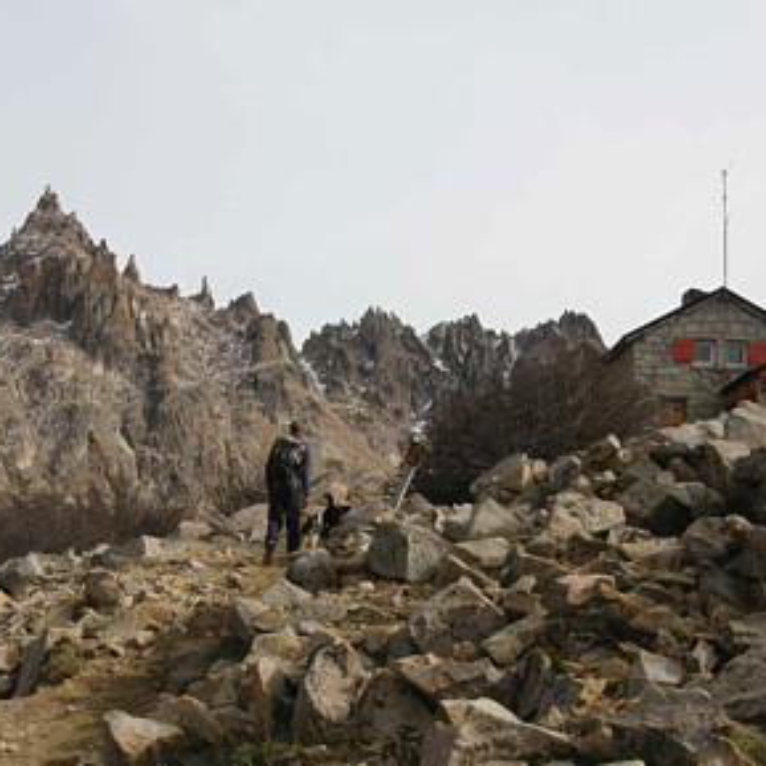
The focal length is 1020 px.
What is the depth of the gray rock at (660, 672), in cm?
505.7
